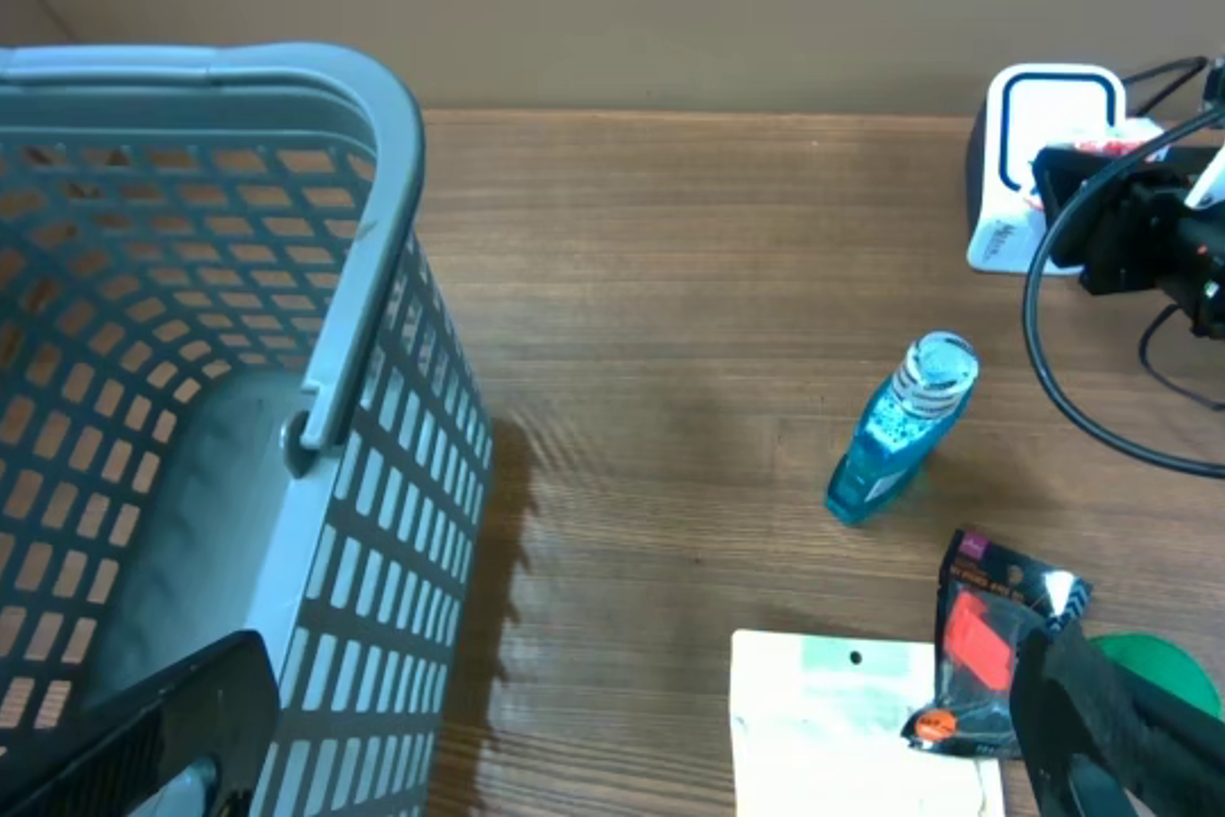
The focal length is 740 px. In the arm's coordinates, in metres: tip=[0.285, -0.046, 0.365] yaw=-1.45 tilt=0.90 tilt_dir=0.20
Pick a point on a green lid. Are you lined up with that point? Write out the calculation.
Green lid: pixel (1169, 666)
Spot straight below the gripper: (707, 737)
Gap right in the image ≈ 0.224 m
Gap up in the image ≈ 0.030 m
Image right, in the arm's axes = (cos(yaw), sin(yaw)) = (cos(-1.45), sin(-1.45)) = (0.121, -0.993)
Image up, in the arm's axes = (-sin(yaw), cos(yaw)) = (0.993, 0.121)
Move = gap right × image right + gap up × image up = 0.224 × (0.121, -0.993) + 0.030 × (0.993, 0.121) = (0.057, -0.219) m
New position = tip + move = (0.285, -0.046) + (0.057, -0.219) = (0.342, -0.265) m
Length of the move = √(0.057² + (-0.219)²) = 0.226 m
Lined up (within 0.02 m)? 0.226 ≥ 0.02, so no
